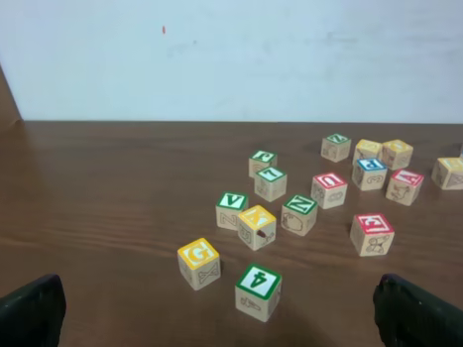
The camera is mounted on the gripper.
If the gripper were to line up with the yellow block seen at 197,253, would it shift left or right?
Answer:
Left
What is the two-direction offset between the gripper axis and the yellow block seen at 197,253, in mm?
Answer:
17 mm to the left and 122 mm down
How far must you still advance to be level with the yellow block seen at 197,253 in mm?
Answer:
168 mm
